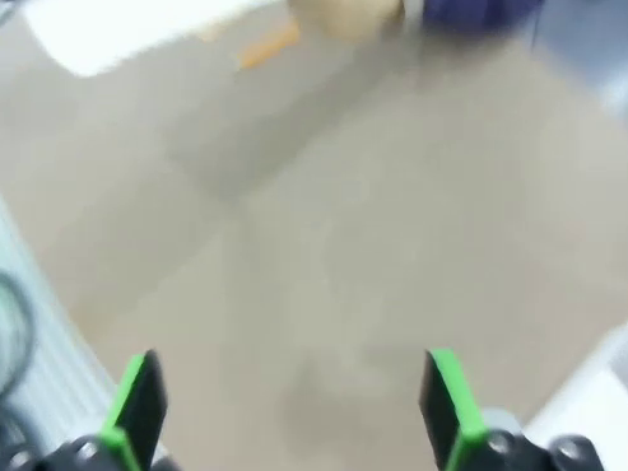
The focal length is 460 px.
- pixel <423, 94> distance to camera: 47.1 centimeters
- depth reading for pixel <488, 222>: 42.1 centimeters
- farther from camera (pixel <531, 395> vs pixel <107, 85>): pixel <107, 85>
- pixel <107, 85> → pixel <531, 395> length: 60.0 centimeters
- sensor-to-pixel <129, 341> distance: 44.0 centimeters
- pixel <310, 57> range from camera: 50.5 centimeters
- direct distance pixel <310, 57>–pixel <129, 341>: 36.9 centimeters
